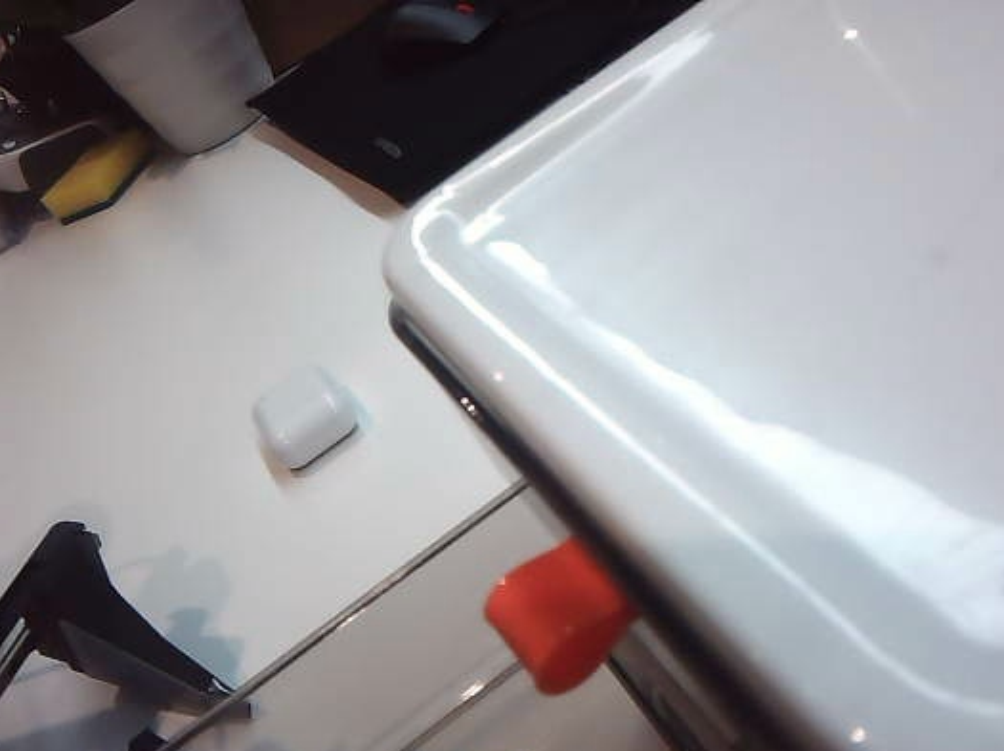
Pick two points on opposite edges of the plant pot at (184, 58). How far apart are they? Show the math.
Real size ~ 13.2 cm
Opposite edges: (127, 98), (251, 31)
Apparent size = sqrt((251 - 127)**2 + (98 - 31)**2) = 141 px
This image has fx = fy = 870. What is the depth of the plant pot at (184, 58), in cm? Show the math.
Depth = focal length * real size / apparent size = 870 * 13.2 / 141 = 81.4 cm
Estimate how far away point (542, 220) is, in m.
0.128
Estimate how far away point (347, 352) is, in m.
0.458
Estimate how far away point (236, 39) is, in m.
0.812
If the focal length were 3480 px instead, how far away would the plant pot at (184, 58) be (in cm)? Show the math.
Depth = focal length * real size / apparent size = 3480 * 13.2 / 141 = 325.8 cm
